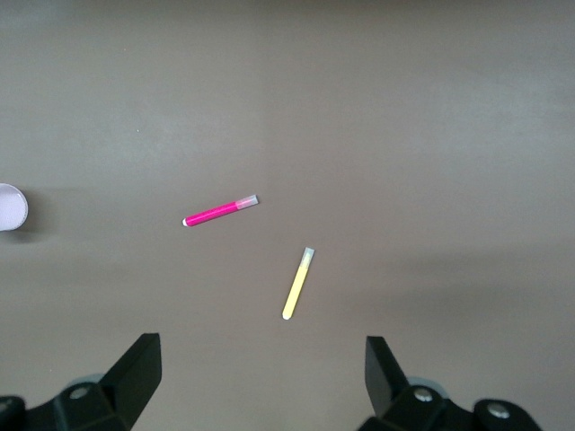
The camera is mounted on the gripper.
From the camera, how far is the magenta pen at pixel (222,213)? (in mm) It's about 600 mm away.
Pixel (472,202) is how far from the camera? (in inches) Approximately 23.3 in.
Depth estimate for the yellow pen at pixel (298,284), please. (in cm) 60.9 cm.
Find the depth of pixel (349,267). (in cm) Estimated at 60.6 cm.
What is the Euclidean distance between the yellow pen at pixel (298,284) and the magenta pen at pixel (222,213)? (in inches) roughly 7.1 in
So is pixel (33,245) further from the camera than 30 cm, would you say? yes
